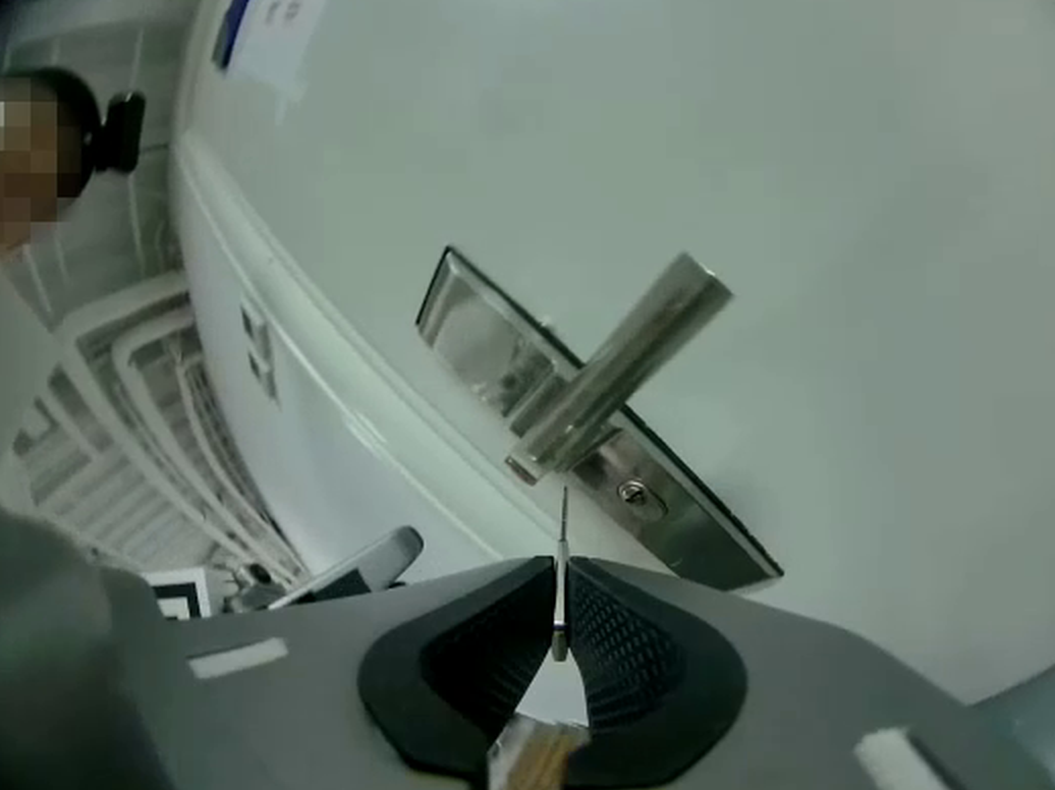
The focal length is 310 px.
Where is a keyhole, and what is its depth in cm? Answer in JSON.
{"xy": [630, 493], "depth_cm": 20.6}
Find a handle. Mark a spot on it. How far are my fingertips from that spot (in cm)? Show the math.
Where the fingertips would meet: at (550, 564), depth ~ 10.7 cm
Handle: at (620, 371), depth ~ 10.9 cm
Forward = object depth - fingertip depth = 10.9 - 10.7 = 0.2 cm
Right of the fingertips ~ 2.5 cm
Down from the fingertips ~ -7.0 cm
Straight-line distance = sqrt(forward**2 + right**2 + down**2) = sqrt(0.2**2 + 2.5**2 + (-7.0)**2) = 7.4 cm
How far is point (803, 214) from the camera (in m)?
0.099
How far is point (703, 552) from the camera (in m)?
0.210
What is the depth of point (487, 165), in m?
0.136
